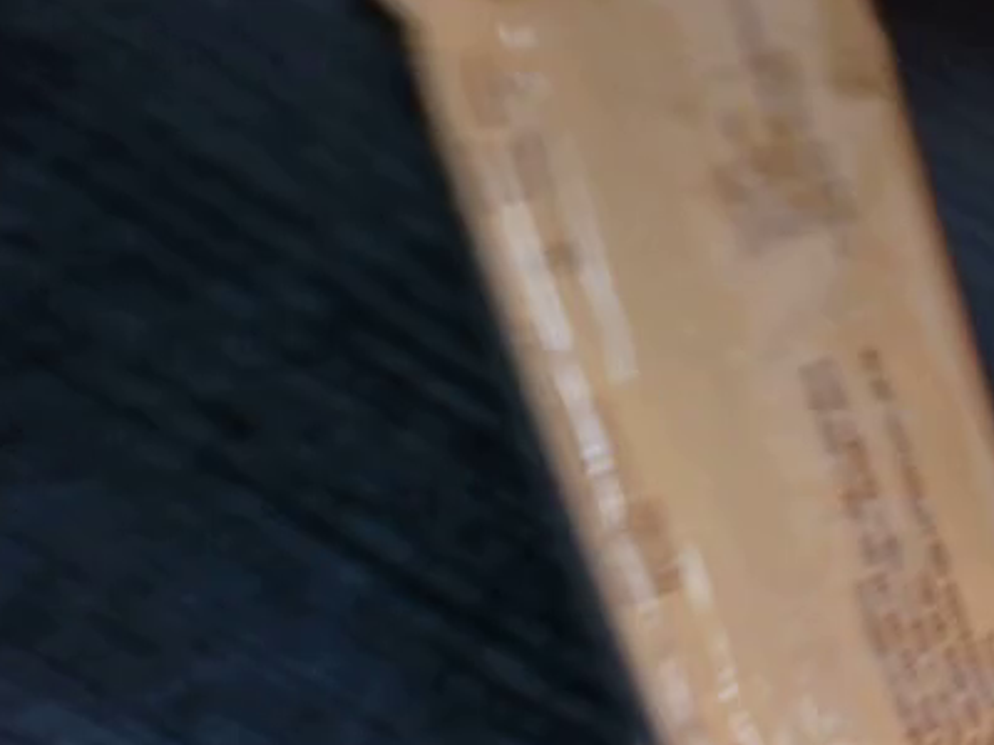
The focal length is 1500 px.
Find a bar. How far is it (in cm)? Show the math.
Location: (744, 329)
Opposite edges: (538, 422), (948, 263)
Size in pixels = √((948 - 538)² + (422 - 263)²) = 440 px
True size ≈ 5.9 cm
Depth = focal length · true size / size in pixels = 1500 · 5.9 / 440 = 20.1 cm
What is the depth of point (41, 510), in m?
0.187
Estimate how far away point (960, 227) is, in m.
0.202
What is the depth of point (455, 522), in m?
0.194
